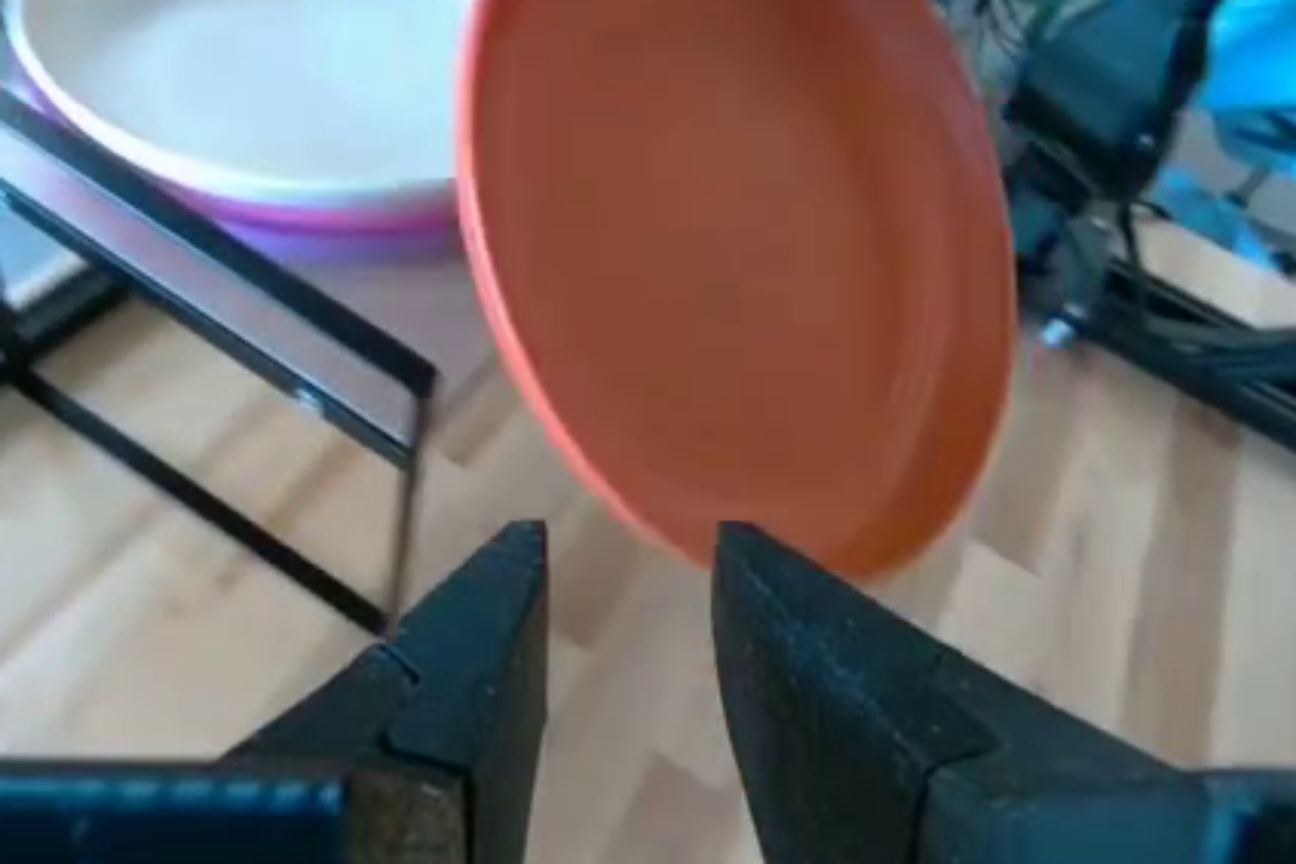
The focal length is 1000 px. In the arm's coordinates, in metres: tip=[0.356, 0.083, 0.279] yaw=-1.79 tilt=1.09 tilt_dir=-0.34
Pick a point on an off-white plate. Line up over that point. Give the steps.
Off-white plate: pixel (246, 35)
Going straight down, the gripper lands: below the picture
Offset right in the picture ~ -0.106 m
Offset up in the picture ~ 0.309 m
Picture right, in the arm's axes = (cos(yaw), sin(yaw)) = (cos(-1.79), sin(-1.79)) = (-0.217, -0.976)
Picture up, in the arm's axes = (-sin(yaw), cos(yaw)) = (0.976, -0.217)
Move = offset right * picture right + offset up * picture up = -0.106 * (-0.217, -0.976) + 0.309 * (0.976, -0.217) = (0.325, 0.036) m
New position = tip + move = (0.356, 0.083) + (0.325, 0.036) = (0.681, 0.119) m
Length of the move = sqrt(0.325**2 + 0.036**2) = 0.327 m
Lined up before the move (within 0.02 m)? 0.327 >= 0.02, so no
